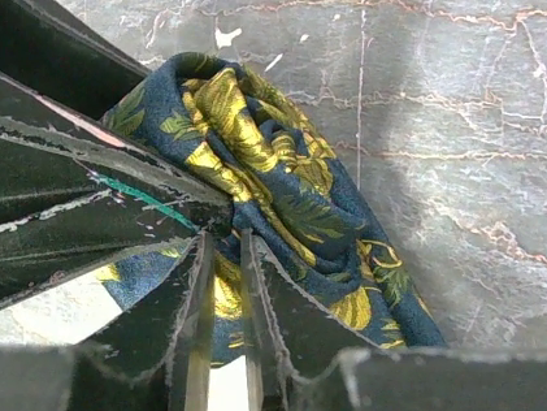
The range from the camera to the surface at column 137, row 252 is 15 cm.
The range from the camera to the surface at column 40, row 213 is 12 cm.
The range from the camera to the surface at column 86, row 237 is 14 cm.
The range from the camera to the surface at column 278, row 150 is 14 cm.
